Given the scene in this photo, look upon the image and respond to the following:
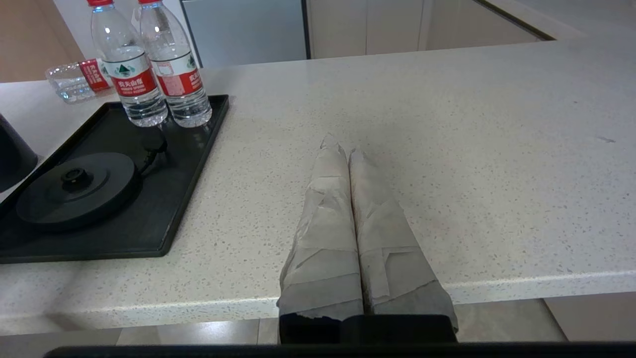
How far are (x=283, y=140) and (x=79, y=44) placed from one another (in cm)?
308.8

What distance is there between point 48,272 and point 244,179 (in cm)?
23.5

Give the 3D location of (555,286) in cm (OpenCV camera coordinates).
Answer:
(23.3, 10.5, 31.4)

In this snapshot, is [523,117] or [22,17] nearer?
[523,117]

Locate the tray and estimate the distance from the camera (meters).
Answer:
(164, 199), 0.415 meters

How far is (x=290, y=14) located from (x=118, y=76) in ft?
4.52

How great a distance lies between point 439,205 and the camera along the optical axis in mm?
382

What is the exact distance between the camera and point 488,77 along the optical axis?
2.012ft

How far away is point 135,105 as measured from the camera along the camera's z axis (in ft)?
1.73

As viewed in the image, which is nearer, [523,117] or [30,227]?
[30,227]

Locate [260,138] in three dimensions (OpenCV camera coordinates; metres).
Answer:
(-0.095, -0.066, 0.508)

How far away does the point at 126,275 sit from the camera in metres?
0.34

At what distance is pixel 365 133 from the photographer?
50.2cm

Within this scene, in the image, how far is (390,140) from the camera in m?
0.48

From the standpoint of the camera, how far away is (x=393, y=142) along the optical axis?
48.0 cm

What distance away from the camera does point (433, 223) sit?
36.3 centimetres

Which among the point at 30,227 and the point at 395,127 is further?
the point at 395,127

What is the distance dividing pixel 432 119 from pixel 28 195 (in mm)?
579
